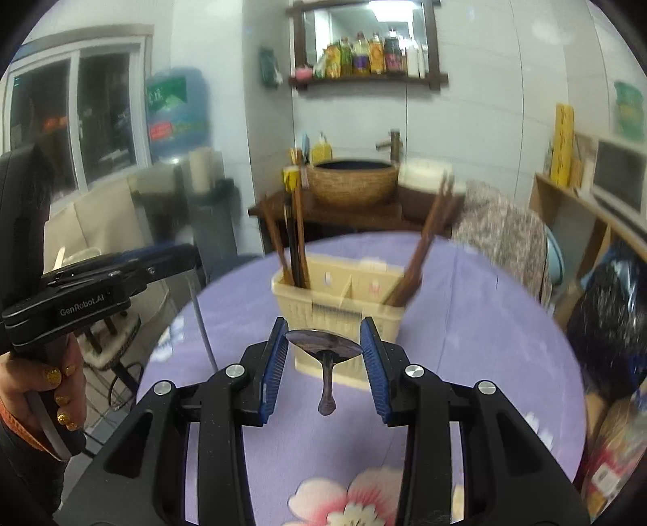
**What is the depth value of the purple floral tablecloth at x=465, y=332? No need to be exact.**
36 cm.

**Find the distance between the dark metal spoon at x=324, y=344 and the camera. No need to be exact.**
11 cm.

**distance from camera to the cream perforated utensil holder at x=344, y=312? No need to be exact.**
24 cm.

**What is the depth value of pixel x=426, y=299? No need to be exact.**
45 cm.

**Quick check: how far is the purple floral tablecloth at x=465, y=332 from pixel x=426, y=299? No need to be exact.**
10 cm.

